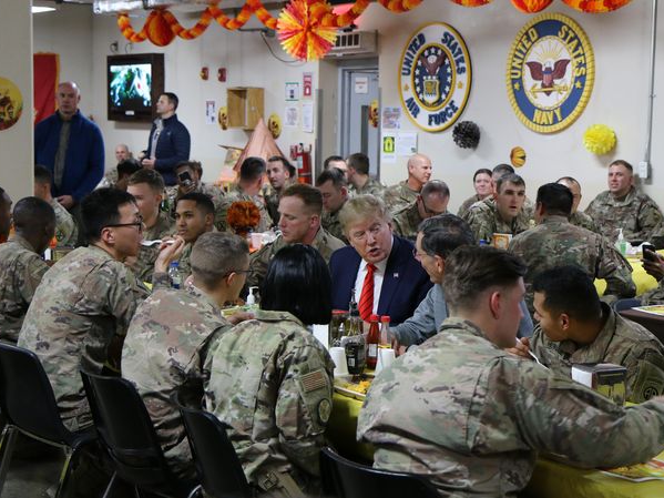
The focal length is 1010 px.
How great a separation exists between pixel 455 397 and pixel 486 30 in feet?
30.8

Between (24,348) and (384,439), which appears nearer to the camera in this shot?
(384,439)

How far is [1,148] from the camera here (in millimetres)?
7596

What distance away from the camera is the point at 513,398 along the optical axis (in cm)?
259

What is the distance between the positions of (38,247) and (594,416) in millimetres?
3771

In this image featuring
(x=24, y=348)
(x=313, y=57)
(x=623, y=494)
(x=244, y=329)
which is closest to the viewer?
(x=623, y=494)

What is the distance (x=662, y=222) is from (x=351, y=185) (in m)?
3.46

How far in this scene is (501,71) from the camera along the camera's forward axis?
1134 centimetres

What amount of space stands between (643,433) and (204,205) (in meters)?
4.24

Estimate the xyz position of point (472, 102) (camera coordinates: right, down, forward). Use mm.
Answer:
(1638, -1703, 11715)

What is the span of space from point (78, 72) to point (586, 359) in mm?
14674

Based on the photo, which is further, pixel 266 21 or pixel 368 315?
pixel 266 21

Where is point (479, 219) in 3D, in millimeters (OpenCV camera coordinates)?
(1214, -247, 8292)

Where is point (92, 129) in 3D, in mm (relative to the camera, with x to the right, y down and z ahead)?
(-2409, -1205, 10120)

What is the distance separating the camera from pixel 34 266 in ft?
17.3

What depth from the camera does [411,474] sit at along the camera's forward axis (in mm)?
2604

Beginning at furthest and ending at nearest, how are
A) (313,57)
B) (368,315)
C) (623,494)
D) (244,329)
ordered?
1. (313,57)
2. (368,315)
3. (244,329)
4. (623,494)

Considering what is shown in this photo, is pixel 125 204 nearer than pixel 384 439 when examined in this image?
No

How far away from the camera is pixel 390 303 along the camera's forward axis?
207 inches

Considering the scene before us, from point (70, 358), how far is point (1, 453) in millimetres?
586

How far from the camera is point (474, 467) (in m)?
2.66

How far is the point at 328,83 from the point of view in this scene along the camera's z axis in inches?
536

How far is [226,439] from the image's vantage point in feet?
10.3
